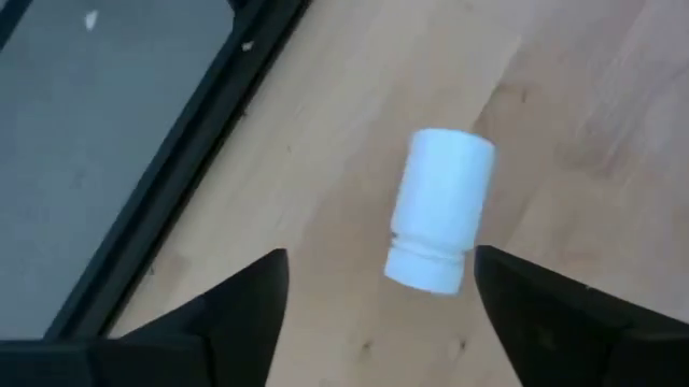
Where along the depth axis is pixel (609,189), counting from the camera? Measure in centimeters.
Answer: ~18.6 cm
So how far away from us is the black frame rail at (184,173) in this picture? Measure in centimeters.
Answer: ~17.6 cm
Guess how far pixel (100,256) is from the lens. Measure in centimeters.
Answer: ~17.0 cm
the depth at pixel (455,313)? Measure in centimeters.
Answer: ~18.3 cm
What distance separates pixel (165,38) from the camera? Measure in centimeters.
Answer: ~19.0 cm
What's the z-distance of pixel (436,117) from the camera? Measure in centimeters.
Answer: ~18.8 cm
Work out how far pixel (200,285) is from the camera's viewpoint. Measure in centimeters.
Answer: ~18.5 cm
